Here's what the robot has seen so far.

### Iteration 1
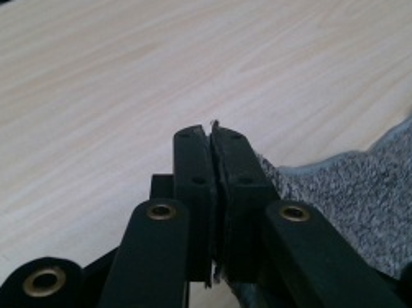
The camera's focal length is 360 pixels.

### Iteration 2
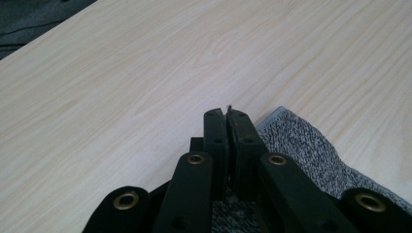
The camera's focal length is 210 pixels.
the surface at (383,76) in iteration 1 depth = 9.9 in.
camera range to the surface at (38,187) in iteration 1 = 8.5 in.
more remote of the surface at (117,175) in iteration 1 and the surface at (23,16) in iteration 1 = The surface at (23,16) in iteration 1.
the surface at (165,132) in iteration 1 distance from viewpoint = 9.2 in.
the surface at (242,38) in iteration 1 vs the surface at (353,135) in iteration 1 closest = The surface at (353,135) in iteration 1.
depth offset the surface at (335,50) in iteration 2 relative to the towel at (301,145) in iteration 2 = 2.1 in.
